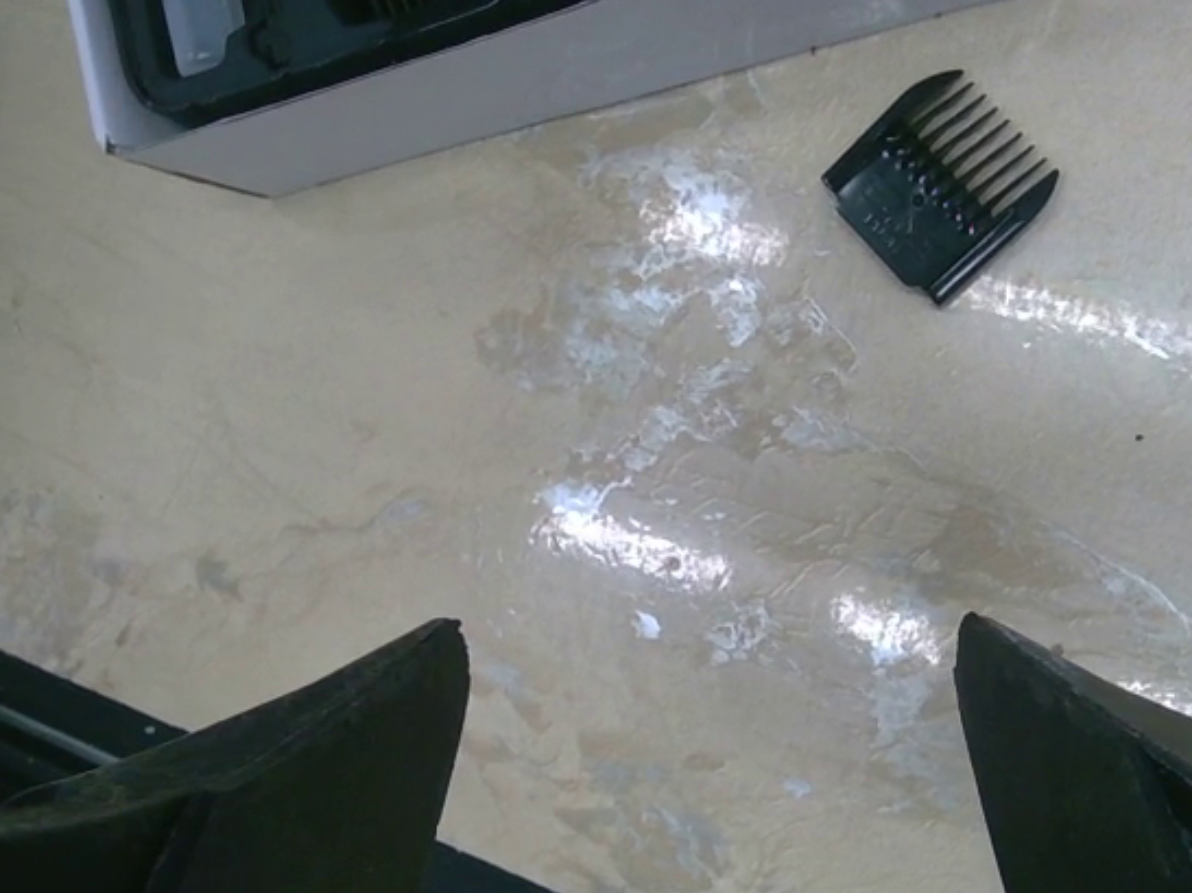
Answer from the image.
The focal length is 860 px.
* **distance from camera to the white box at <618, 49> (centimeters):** 22.9
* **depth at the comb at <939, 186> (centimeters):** 23.0
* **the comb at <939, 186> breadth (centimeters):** 4.8
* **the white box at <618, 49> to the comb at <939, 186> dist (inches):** 3.7
